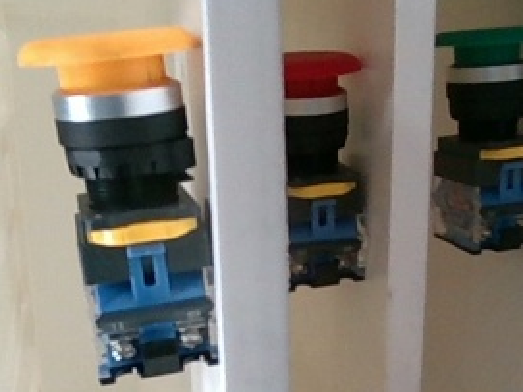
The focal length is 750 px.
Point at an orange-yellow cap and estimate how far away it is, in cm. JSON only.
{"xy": [116, 60], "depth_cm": 15.7}
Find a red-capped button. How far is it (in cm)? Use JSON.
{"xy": [313, 70], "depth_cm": 23.6}
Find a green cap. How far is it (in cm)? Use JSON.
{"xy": [481, 45], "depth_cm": 24.8}
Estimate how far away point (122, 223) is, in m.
0.16
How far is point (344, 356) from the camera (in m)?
0.28
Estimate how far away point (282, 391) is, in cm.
13.1
